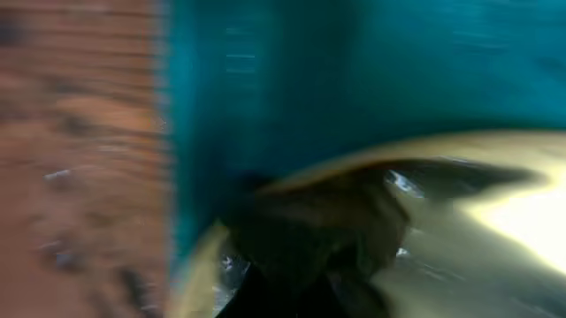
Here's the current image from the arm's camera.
Q1. How far is the spot at pixel (416,146) from me, looking through this camera? Tell me briefly.
A1. The distance from the camera to the spot at pixel (416,146) is 8.6 cm.

Q2. How far is the spot at pixel (81,235) from where the picture was taken? Tell me briefly.
A2. The camera is separated from the spot at pixel (81,235) by 12.6 cm.

Q3. Is the spot at pixel (164,99) further back in the scene than the spot at pixel (90,255)? Reply YES or NO.
A3. NO

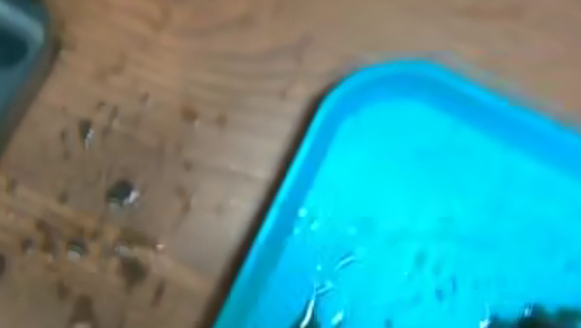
Q4. How far is the spot at pixel (66,66) from me, looking through this camera? Tell me briefly.
A4. The distance from the camera to the spot at pixel (66,66) is 25.5 cm.

Q5. How far is the spot at pixel (439,282) from where the picture was taken? Tell me briefly.
A5. The camera is separated from the spot at pixel (439,282) by 26.9 cm.

Q6. Is the spot at pixel (14,9) further back in the scene than the spot at pixel (555,63)? Reply YES or NO.
A6. NO

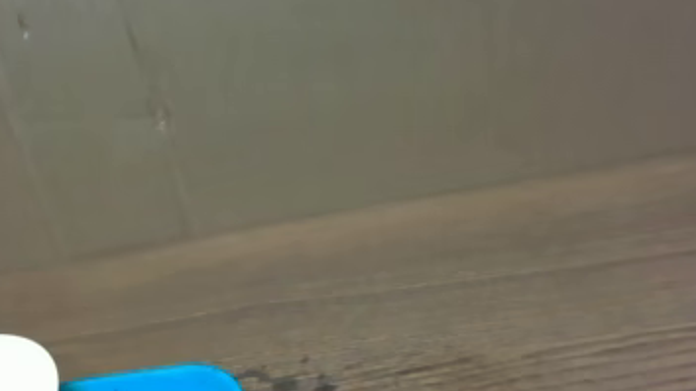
Q7. How far is the spot at pixel (584,6) from me, looking through this camera? Tell me briefly.
A7. The distance from the camera to the spot at pixel (584,6) is 56.2 cm.

Q8. How far is the spot at pixel (54,268) from where the picture was taken? Tell me briefly.
A8. The camera is separated from the spot at pixel (54,268) by 62.5 cm.

Q9. Is the spot at pixel (388,336) further back in the scene than the spot at pixel (413,85)? Reply YES or NO.
A9. NO

